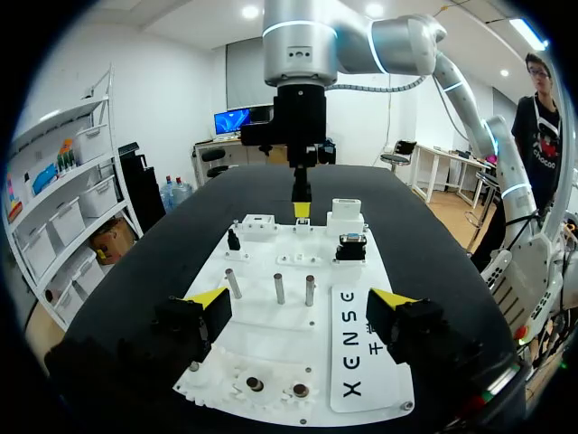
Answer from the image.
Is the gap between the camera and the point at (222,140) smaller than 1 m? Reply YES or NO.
NO.
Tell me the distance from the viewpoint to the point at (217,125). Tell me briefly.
The depth of the point at (217,125) is 2.65 m.
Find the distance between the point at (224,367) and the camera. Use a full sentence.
The camera sees the point at (224,367) at a depth of 0.12 m.
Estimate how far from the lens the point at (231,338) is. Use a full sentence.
The estimated depth of the point at (231,338) from the camera is 0.15 m.
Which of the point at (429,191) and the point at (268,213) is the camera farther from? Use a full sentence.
Of the two, the point at (429,191) and the point at (268,213), the farther is the point at (429,191).
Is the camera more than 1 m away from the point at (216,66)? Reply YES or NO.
YES.
